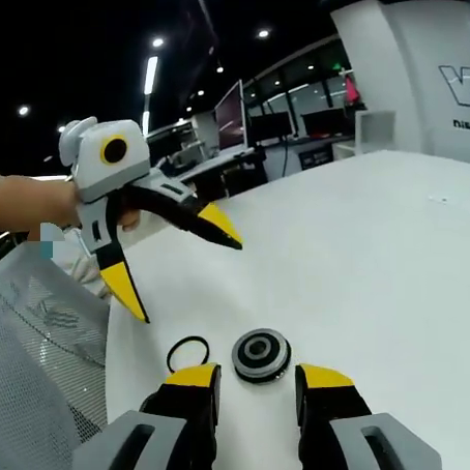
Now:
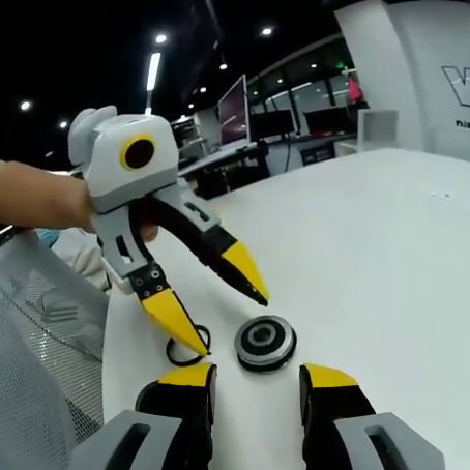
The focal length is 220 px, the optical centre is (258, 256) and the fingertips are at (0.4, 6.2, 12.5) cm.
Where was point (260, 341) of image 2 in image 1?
[256, 354]
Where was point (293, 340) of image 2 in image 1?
[287, 352]
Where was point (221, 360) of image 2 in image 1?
[222, 366]
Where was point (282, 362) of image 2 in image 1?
[277, 374]
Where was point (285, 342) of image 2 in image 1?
[280, 354]
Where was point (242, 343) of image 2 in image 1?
[239, 356]
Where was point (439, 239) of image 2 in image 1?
[436, 245]
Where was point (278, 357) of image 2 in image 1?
[274, 368]
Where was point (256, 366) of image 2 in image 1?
[253, 378]
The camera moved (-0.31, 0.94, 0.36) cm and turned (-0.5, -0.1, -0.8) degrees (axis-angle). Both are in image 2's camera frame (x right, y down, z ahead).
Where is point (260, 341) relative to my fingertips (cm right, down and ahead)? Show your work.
Match in image 1: (256, 354)
Lens distortion: too large to triangulate
Depth ≈ 14.0 cm
Right of the camera ≈ 0.1 cm
Down from the camera ≈ 5.7 cm
From the fingertips = (right, down, depth) − fingertips = (0.1, 5.7, 14.0) − (0.4, 6.2, 12.5) = (-0.3, -0.5, 1.5) cm
Would closing now pinch that exact spot? maybe
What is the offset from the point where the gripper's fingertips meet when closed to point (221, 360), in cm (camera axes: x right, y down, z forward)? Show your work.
Match in image 1: (222, 366)
Lens distortion: too large to triangulate
Depth ≈ 15.4 cm
Right of the camera ≈ -2.9 cm
Down from the camera ≈ 8.0 cm
From the fingertips = (right, down, depth) − fingertips = (-2.9, 8.0, 15.4) − (0.4, 6.2, 12.5) = (-3.3, 1.8, 2.9) cm
Would closing now pinch that exact spot? no
